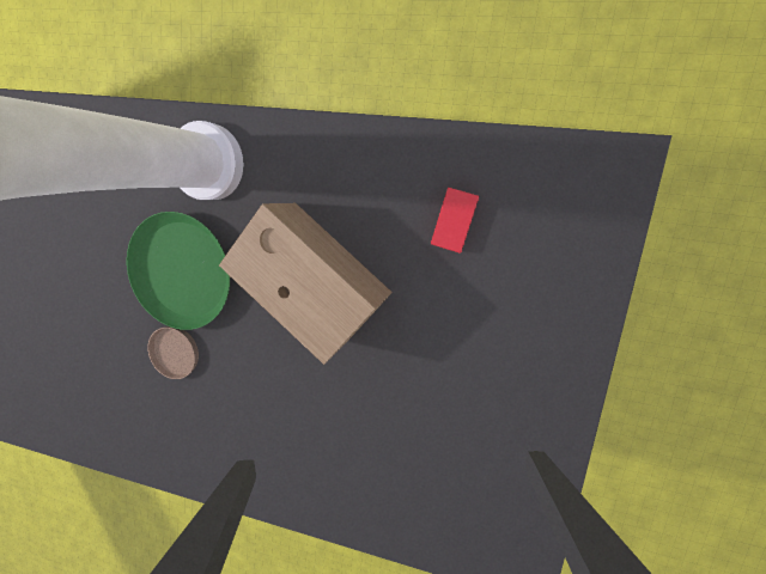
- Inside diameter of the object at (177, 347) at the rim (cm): 7.2 cm
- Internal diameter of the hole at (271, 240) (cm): 2.6 cm
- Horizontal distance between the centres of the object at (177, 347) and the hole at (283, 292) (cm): 23.6 cm
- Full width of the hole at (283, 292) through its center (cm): 1.3 cm
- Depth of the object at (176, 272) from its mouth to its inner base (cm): 1.5 cm
